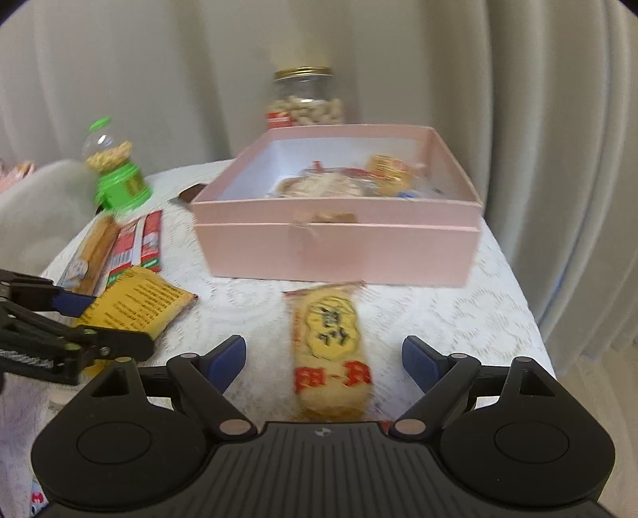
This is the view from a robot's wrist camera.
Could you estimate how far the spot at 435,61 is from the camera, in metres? About 0.332m.
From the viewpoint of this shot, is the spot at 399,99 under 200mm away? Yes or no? no
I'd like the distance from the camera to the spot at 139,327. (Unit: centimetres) Roughly 16.5cm from the viewpoint.
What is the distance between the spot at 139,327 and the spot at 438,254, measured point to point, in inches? About 8.0in.
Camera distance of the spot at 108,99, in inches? I'd estimate 14.8in.
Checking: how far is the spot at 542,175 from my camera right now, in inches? Its depth is about 13.8in.
